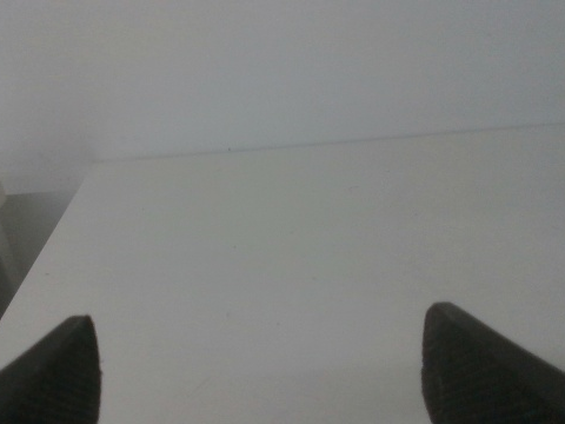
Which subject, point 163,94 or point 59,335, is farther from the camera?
point 163,94

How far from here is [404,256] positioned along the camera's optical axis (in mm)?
428

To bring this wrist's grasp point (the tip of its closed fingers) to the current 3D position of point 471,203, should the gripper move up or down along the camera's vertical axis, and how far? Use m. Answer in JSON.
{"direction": "up", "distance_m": 0.037}

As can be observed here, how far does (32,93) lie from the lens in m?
0.60

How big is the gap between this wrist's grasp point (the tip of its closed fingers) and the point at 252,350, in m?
0.24

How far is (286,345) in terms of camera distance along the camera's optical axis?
349mm

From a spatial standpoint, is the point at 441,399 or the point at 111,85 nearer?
the point at 441,399

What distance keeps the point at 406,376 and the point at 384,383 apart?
0.048 ft

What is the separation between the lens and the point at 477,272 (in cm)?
40.2

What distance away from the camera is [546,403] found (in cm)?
7.8

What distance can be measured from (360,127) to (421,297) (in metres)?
0.29

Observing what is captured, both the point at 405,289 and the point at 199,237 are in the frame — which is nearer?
the point at 405,289

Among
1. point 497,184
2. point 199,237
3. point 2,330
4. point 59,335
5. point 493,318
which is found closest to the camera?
point 59,335

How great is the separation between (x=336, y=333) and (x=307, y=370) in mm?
37

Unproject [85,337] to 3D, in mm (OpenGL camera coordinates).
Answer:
(-40, -25, -106)

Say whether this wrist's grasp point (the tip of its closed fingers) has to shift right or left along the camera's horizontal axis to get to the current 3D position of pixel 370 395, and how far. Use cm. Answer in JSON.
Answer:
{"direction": "right", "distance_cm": 5.3}

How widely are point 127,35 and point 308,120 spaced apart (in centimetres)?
22.1

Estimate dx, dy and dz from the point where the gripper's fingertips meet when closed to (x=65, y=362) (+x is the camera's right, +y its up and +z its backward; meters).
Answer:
(-0.037, 0.002, 0.023)

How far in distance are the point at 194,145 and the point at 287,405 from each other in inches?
15.44

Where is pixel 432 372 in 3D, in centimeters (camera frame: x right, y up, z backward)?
(3.2, -3.4, -11.5)

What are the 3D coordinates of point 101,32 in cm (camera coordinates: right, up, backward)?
(-19.4, 19.3, -56.6)

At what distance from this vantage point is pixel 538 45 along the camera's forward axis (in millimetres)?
589

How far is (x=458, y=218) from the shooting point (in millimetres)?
472

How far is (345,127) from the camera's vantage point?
62.7 centimetres

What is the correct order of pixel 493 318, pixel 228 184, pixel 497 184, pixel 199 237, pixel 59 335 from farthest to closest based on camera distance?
1. pixel 228 184
2. pixel 497 184
3. pixel 199 237
4. pixel 493 318
5. pixel 59 335

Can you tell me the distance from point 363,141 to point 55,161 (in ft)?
1.22

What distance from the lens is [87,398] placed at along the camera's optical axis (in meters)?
0.11
